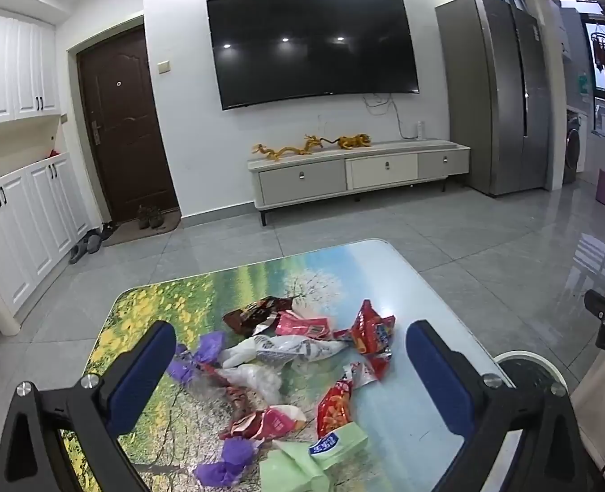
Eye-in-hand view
| farther item, the spot at pixel x=101, y=176 vs the spot at pixel x=234, y=465 | the spot at pixel x=101, y=176 |
| the spot at pixel x=376, y=394 camera range | 0.9 ft |
| the spot at pixel x=371, y=93 distance from lens | 6.1 ft |
| distance from the spot at pixel x=371, y=93 to the spot at pixel x=292, y=258 | 6.1 ft |
